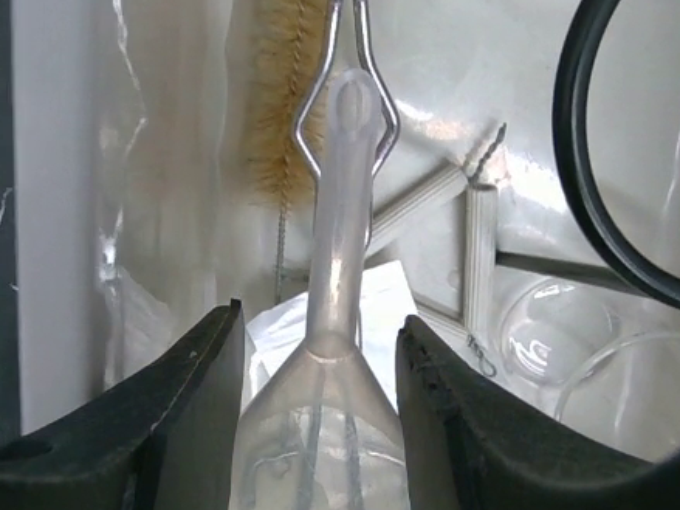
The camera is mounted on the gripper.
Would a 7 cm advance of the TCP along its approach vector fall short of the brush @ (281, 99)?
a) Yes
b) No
a

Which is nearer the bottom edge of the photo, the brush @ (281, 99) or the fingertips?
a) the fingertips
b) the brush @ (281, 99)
a

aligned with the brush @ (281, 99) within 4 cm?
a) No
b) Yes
b

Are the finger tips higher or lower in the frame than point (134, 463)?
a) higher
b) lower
a

